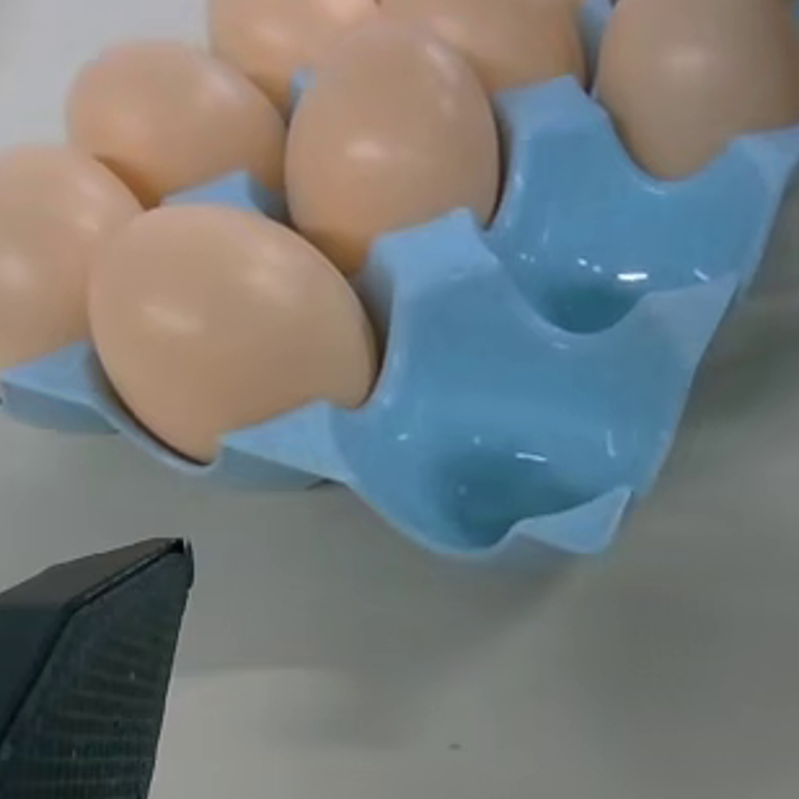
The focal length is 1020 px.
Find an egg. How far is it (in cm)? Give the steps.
Location: (226, 324)
Edges: (101, 364), (341, 277)
Apparent span = sqrt((341 - 101)^2 + (364 - 277)^2) = 255 px
Physical span ≈ 3.8 cm
Distance from the camera = focal length * physical span / apparent span = 1020 * 3.8 / 255 = 15.2 cm
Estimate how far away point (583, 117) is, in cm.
18.7
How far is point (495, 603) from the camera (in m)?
0.163
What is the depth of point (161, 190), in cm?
18.6
